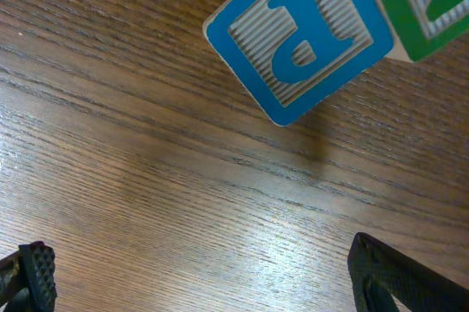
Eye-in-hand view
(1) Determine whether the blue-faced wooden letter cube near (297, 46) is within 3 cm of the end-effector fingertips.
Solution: No
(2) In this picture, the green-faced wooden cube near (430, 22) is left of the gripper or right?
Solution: right
